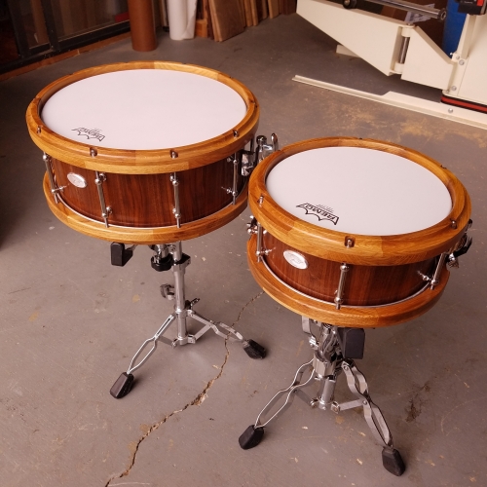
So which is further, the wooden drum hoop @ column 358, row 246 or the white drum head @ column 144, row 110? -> the white drum head
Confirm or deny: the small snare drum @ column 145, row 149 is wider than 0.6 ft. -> yes
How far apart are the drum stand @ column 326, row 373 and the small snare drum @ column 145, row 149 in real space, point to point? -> 1.7 ft
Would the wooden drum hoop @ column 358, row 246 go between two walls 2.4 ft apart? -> yes
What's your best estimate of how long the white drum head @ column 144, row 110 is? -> 1.2 ft
